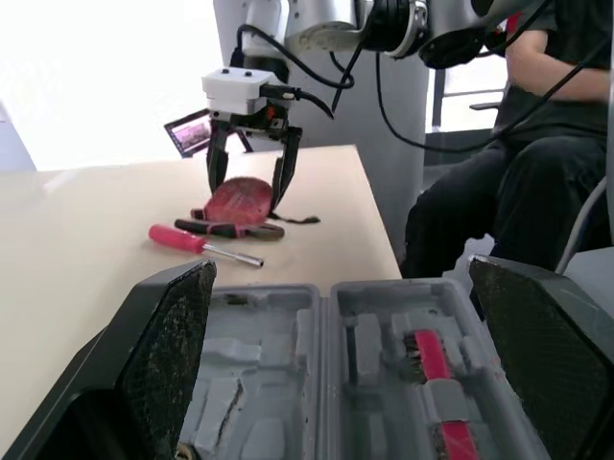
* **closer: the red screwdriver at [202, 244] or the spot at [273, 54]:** the spot at [273, 54]
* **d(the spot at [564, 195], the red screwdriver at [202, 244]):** 682 millimetres
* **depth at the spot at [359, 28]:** 366 millimetres
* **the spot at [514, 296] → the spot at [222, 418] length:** 211 millimetres
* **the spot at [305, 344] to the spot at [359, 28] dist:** 298 millimetres
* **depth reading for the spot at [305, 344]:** 283 millimetres
